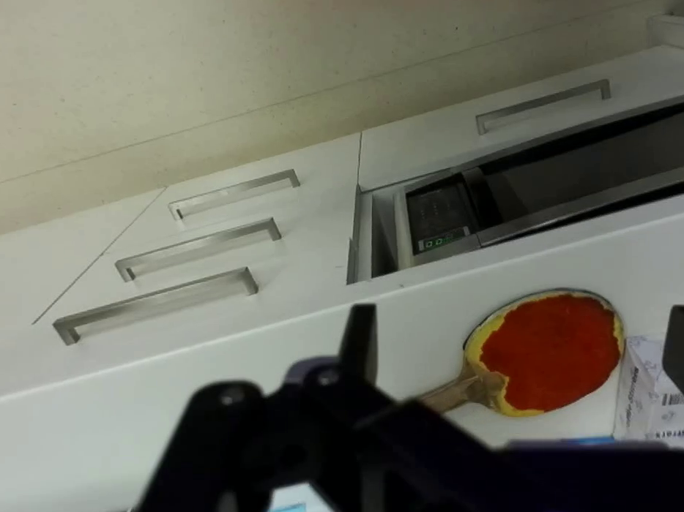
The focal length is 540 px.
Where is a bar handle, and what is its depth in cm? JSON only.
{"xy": [156, 298], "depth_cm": 62.1}
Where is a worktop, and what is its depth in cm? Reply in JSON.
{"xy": [93, 431], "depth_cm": 55.6}
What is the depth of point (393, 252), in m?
0.719
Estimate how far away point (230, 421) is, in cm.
10.0
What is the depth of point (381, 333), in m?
0.525
